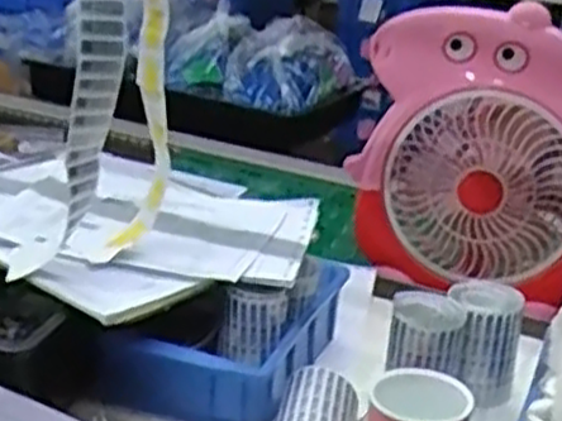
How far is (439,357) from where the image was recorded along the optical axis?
60.9 centimetres

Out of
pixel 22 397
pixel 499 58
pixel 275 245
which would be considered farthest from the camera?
pixel 499 58

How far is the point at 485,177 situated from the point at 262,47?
2.353ft

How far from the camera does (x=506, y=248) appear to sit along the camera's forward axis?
2.790ft

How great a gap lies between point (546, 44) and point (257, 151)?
0.704 metres

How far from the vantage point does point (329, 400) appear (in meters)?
0.580

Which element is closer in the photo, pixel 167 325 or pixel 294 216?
pixel 167 325

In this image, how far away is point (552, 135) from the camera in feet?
2.684

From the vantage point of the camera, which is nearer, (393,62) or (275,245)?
(275,245)

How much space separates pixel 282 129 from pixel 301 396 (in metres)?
0.906

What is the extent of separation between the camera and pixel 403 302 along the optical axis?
627 millimetres

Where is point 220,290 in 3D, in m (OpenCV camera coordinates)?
(-0.041, 0.055, 0.612)

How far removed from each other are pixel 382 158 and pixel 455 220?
9.1cm

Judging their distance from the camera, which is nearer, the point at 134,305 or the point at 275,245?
the point at 134,305

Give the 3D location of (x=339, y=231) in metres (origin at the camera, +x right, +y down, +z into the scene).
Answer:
(0.069, 0.025, 1.058)

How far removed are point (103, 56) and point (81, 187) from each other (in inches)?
3.50

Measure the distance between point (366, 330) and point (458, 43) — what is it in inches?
10.90

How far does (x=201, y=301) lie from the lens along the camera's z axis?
0.604 metres

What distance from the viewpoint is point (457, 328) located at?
61.8 centimetres

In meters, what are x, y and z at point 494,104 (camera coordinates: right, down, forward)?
(0.192, -0.096, 0.812)

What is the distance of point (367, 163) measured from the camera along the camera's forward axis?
87.5 cm

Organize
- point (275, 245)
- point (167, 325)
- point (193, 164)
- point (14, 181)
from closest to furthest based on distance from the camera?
point (167, 325) < point (275, 245) < point (14, 181) < point (193, 164)

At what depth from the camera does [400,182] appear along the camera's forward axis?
885 millimetres
